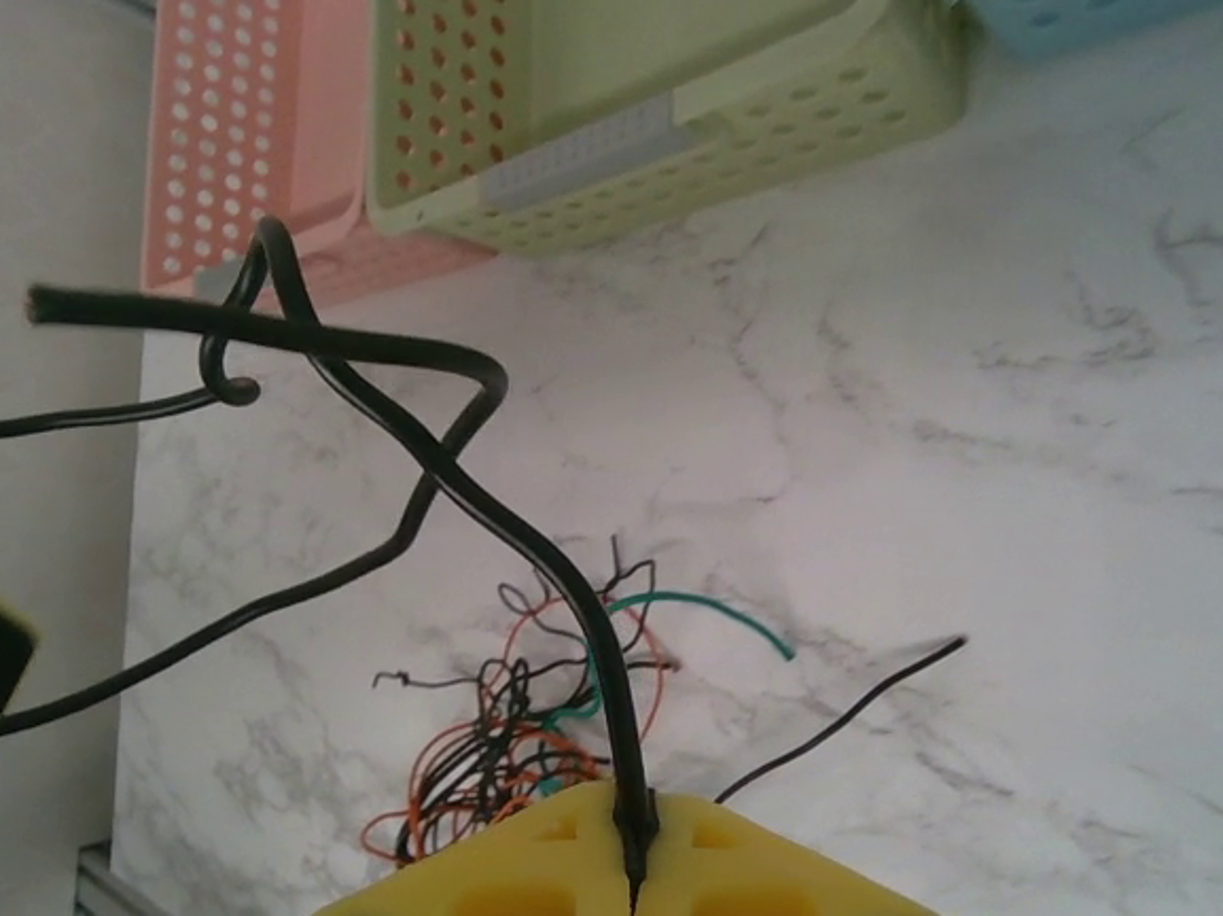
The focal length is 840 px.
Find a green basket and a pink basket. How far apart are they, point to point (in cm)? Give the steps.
Green basket: pixel (475, 138), depth ≈ 35.9 cm
Pink basket: pixel (259, 79), depth ≈ 50.4 cm
Offset across the image ≈ 18.9 cm
Depth offset = 50.4 - 35.9 = 14.5 cm
Distance = sqrt(offset across the image^2 + depth offset^2) = sqrt(18.9^2 + 14.5^2) = 23.8 cm
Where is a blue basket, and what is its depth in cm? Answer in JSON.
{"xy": [1060, 30], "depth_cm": 23.1}
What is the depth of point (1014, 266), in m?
0.25
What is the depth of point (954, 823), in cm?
25.6
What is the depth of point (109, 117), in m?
0.70
